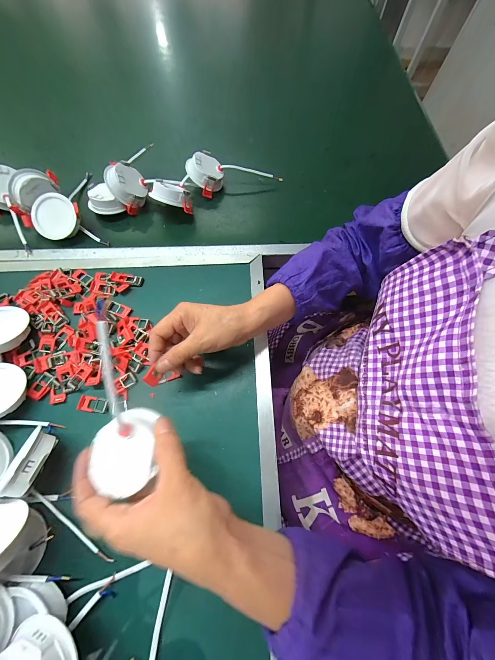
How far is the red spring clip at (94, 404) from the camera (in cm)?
31.8
